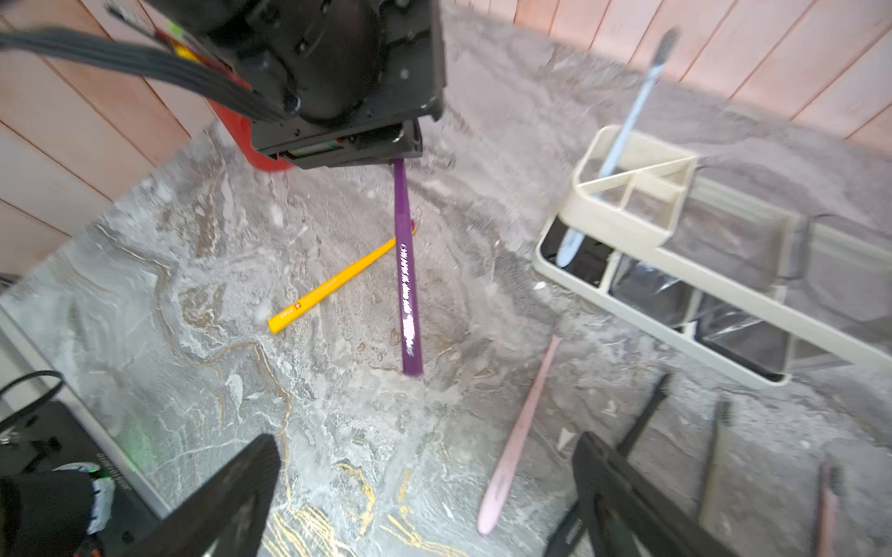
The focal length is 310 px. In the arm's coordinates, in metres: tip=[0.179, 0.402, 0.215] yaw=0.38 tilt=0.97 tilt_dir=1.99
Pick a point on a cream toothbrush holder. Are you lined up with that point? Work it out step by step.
Cream toothbrush holder: at (623, 192)
Going straight down, the gripper lands at: (443, 457)
Gap right in the picture ≈ 0.144 m
Gap up in the picture ≈ 0.167 m
Picture right, in the arm's axes = (cos(yaw), sin(yaw)) = (cos(0.38), sin(0.38)) = (0.929, 0.371)
Picture up, in the arm's axes = (-sin(yaw), cos(yaw)) = (-0.371, 0.929)
Move = gap right · picture right + gap up · picture up = 0.144 · (0.929, 0.371) + 0.167 · (-0.371, 0.929) = (0.072, 0.209) m
Goal = tip + move = (0.179, 0.402) + (0.072, 0.209) = (0.251, 0.611) m
Length of the move = √(0.072² + 0.209²) = 0.221 m
Lined up (within 0.02 m)? 0.221 ≥ 0.02, so no
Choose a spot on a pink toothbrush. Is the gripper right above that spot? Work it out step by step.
Pink toothbrush: at (518, 434)
Going straight down, the gripper lands at: (443, 457)
Gap right in the picture ≈ 0.064 m
Gap up in the picture ≈ 0.015 m
Picture right, in the arm's axes = (cos(yaw), sin(yaw)) = (cos(0.38), sin(0.38)) = (0.929, 0.371)
Picture up, in the arm's axes = (-sin(yaw), cos(yaw)) = (-0.371, 0.929)
Move = gap right · picture right + gap up · picture up = 0.064 · (0.929, 0.371) + 0.015 · (-0.371, 0.929) = (0.054, 0.038) m
Goal = tip + move = (0.179, 0.402) + (0.054, 0.038) = (0.233, 0.440) m
Length of the move = √(0.054² + 0.038²) = 0.066 m
Lined up (within 0.02 m)? 0.066 ≥ 0.02, so no
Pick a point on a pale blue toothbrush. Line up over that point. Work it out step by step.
Pale blue toothbrush: at (617, 146)
Going straight down, the gripper lands at: (443, 457)
Gap right in the picture ≈ 0.143 m
Gap up in the picture ≈ 0.201 m
Picture right, in the arm's axes = (cos(yaw), sin(yaw)) = (cos(0.38), sin(0.38)) = (0.929, 0.371)
Picture up, in the arm's axes = (-sin(yaw), cos(yaw)) = (-0.371, 0.929)
Move = gap right · picture right + gap up · picture up = 0.143 · (0.929, 0.371) + 0.201 · (-0.371, 0.929) = (0.058, 0.240) m
Goal = tip + move = (0.179, 0.402) + (0.058, 0.240) = (0.237, 0.642) m
Length of the move = √(0.058² + 0.240²) = 0.247 m
Lined up before moving (within 0.02 m)? 0.247 ≥ 0.02, so no
